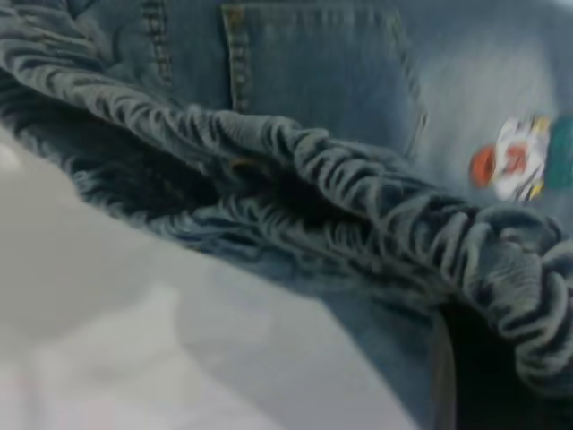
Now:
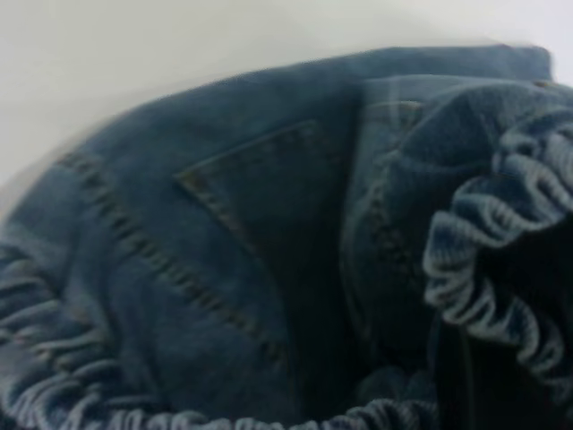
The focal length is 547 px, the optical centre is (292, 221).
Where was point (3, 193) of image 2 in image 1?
out of view
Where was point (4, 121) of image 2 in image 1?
out of view
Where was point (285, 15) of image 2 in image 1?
out of view
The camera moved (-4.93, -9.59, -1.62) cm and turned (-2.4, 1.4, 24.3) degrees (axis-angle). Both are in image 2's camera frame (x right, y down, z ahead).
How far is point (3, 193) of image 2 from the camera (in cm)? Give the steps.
Match in image 1: out of view, so can't triangulate
Depth ≈ 22.2 cm
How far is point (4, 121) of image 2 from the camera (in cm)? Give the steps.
Match in image 1: out of view, so can't triangulate
Depth ≈ 22.6 cm
